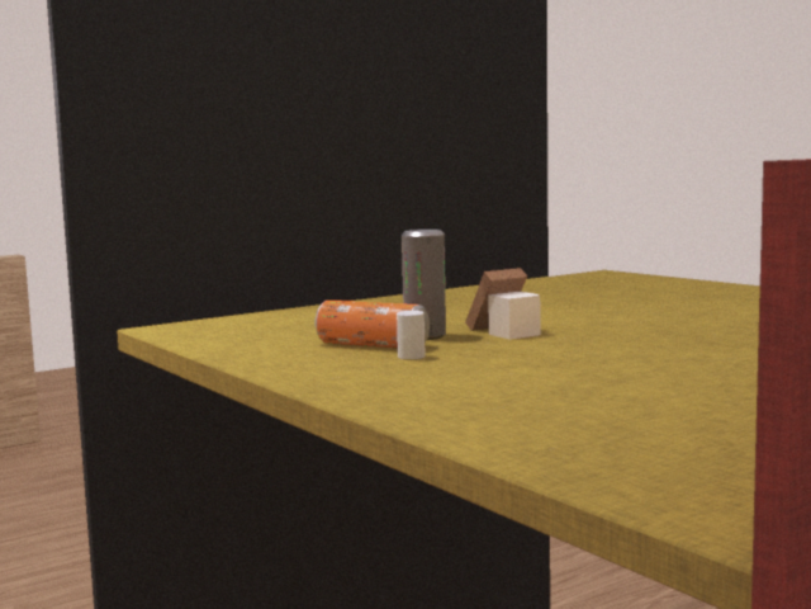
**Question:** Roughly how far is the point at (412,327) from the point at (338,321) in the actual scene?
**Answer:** 4.7 in

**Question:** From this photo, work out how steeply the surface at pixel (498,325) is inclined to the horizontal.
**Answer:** 90°

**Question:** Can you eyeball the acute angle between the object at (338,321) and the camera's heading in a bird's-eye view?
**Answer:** 63°

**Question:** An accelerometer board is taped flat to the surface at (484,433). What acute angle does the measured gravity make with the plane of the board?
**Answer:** 90°

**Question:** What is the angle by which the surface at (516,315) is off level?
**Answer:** 90°

